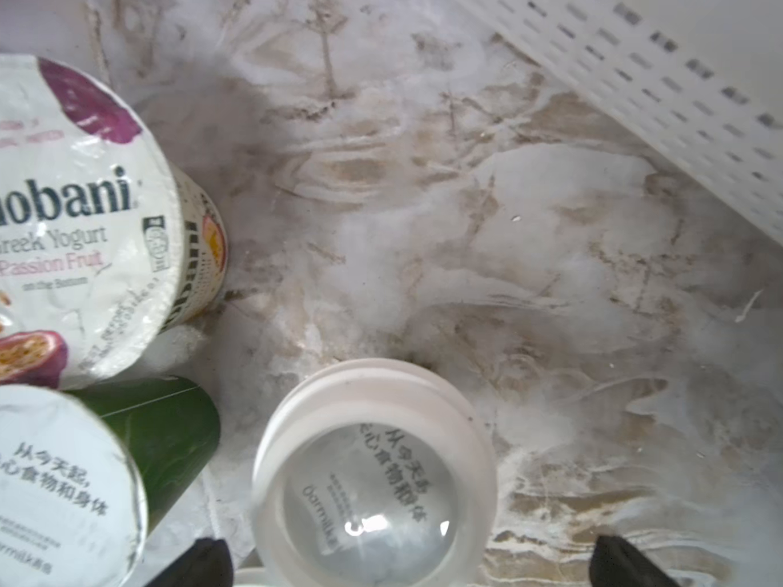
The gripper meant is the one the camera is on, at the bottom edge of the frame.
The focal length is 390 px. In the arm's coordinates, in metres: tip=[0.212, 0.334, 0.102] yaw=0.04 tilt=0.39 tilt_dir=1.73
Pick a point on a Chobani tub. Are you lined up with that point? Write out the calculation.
Chobani tub: at (57, 243)
Going straight down, the gripper lands at: (417, 522)
Error right in the picture ~ -0.117 m
Error up in the picture ~ 0.075 m
Picture right, in the arm's axes = (cos(yaw), sin(yaw)) = (cos(0.04), sin(0.04)) = (0.999, 0.040)
Picture up, in the arm's axes = (-sin(yaw), cos(yaw)) = (-0.040, 0.999)
Move = error right * picture right + error up * picture up = -0.117 * (0.999, 0.040) + 0.075 * (-0.040, 0.999) = (-0.120, 0.070) m
Goal = tip + move = (0.212, 0.334) + (-0.120, 0.070) = (0.092, 0.404) m
Distance to move = sqrt((-0.120)**2 + 0.070**2) = 0.139 m
Lined up (within 0.02 m)? 0.139 >= 0.02, so no
